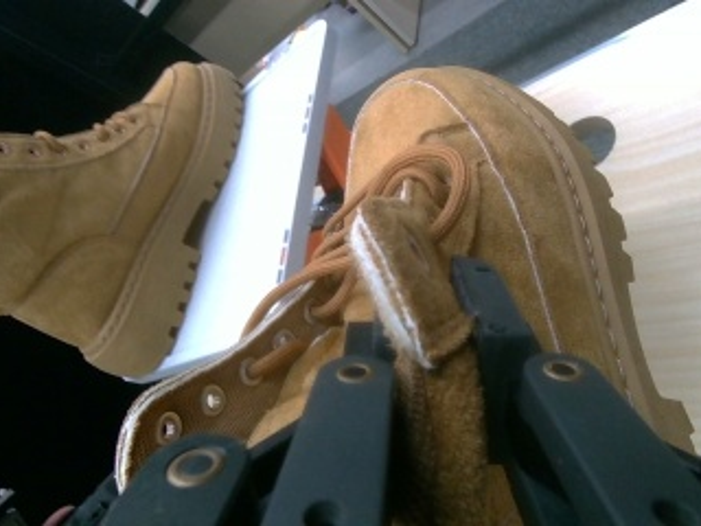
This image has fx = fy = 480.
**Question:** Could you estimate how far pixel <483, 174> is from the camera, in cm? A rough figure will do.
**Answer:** In camera coordinates, pixel <483, 174> has a depth of 17 cm.

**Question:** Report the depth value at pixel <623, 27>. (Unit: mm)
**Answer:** From the lens, pixel <623, 27> is about 1087 mm away.

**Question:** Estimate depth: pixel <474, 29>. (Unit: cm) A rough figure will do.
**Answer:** In this image, the depth of pixel <474, 29> is roughly 150 cm.

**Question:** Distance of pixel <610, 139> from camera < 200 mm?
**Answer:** No

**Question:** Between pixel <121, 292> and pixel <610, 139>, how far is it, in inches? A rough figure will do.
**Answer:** The distance separating pixel <610, 139> and pixel <121, 292> is roughly 14 in.

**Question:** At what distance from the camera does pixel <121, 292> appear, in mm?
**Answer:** Along the camera's viewing axis, pixel <121, 292> is 341 mm out.

